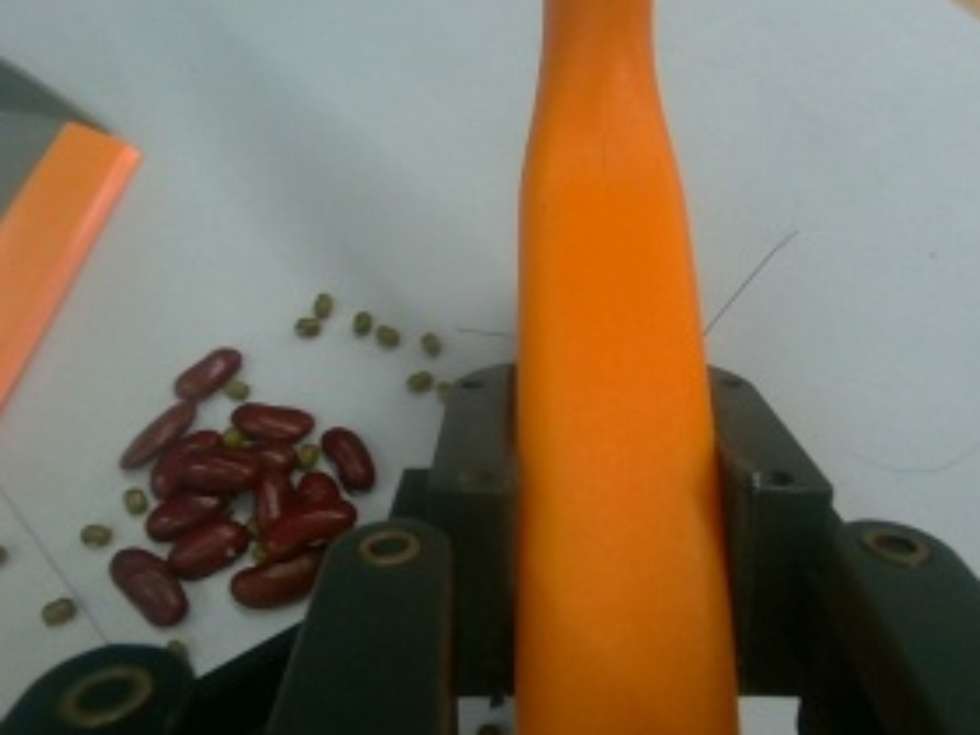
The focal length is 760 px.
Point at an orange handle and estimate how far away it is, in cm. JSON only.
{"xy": [628, 729], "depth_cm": 7.3}
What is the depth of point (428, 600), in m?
0.065
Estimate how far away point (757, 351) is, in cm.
17.8
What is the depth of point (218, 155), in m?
0.184
